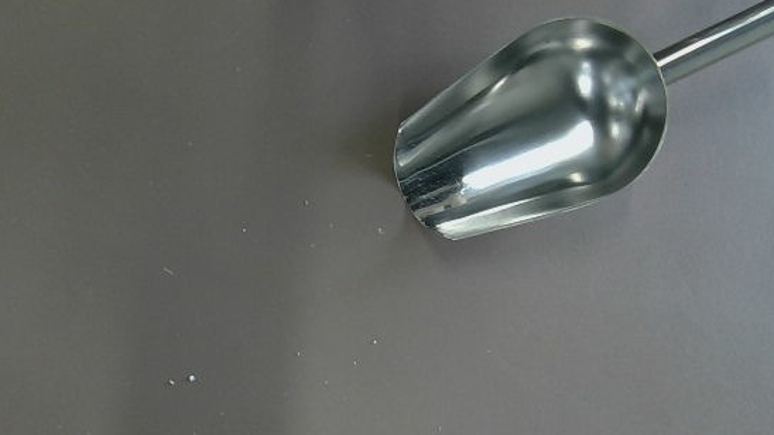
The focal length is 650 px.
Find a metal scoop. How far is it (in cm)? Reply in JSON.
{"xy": [551, 126], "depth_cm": 35.1}
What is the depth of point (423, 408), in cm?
37.0
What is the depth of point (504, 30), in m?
0.380
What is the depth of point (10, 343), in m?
0.355
